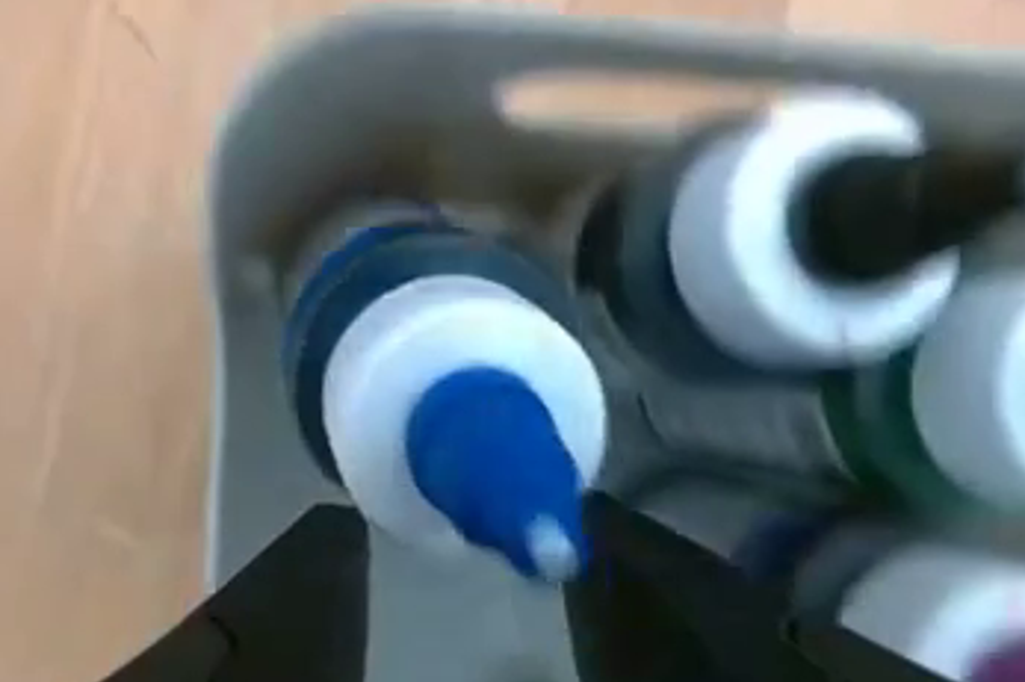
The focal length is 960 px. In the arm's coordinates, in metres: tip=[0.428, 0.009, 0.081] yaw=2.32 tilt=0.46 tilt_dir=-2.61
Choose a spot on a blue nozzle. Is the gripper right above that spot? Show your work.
Blue nozzle: at (491, 462)
Going straight down, the gripper lands at: (465, 525)
Error right in the image ≈ -0.004 m
Error up in the image ≈ 0.008 m
Image right, in the arm's axes = (cos(yaw), sin(yaw)) = (cos(2.32), sin(2.32)) = (-0.681, 0.732)
Image up, in the arm's axes = (-sin(yaw), cos(yaw)) = (-0.732, -0.681)
Move = error right × image right + error up × image up = -0.004 × (-0.681, 0.732) + 0.008 × (-0.732, -0.681) = (-0.003, -0.008) m
Goal = tip + move = (0.428, 0.009) + (-0.003, -0.008) = (0.425, 0.001) m
Distance to move = √((-0.003)² + (-0.008)²) = 0.009 m
Lined up (within 0.02 m)? 0.009 < 0.02, so yes
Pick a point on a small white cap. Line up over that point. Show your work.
Small white cap: at (1008, 450)
Going straight down, the gripper lands at: (465, 525)
Error right in the image ≈ 0.055 m
Error up in the image ≈ 0.009 m
Image right, in the arm's axes = (cos(yaw), sin(yaw)) = (cos(2.32), sin(2.32)) = (-0.681, 0.732)
Image up, in the arm's axes = (-sin(yaw), cos(yaw)) = (-0.732, -0.681)
Move = error right × image right + error up × image up = 0.055 × (-0.681, 0.732) + 0.009 × (-0.732, -0.681) = (-0.044, 0.034) m
Goal = tip + move = (0.428, 0.009) + (-0.044, 0.034) = (0.384, 0.043) m
Distance to move = √((-0.044)² + 0.034²) = 0.056 m
Already lined up (within 0.02 m)? 0.056 ≥ 0.02, so no
